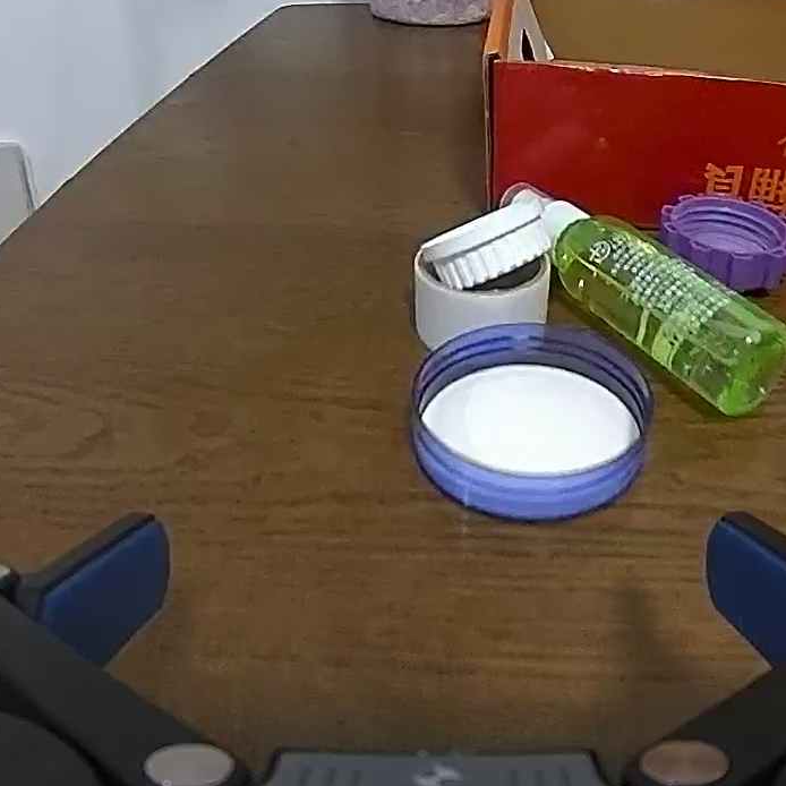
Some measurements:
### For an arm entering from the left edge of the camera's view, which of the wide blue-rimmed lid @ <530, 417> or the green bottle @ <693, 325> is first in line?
the wide blue-rimmed lid

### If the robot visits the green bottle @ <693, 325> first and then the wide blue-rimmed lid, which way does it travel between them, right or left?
left

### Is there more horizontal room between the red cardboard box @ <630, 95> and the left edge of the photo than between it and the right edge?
yes

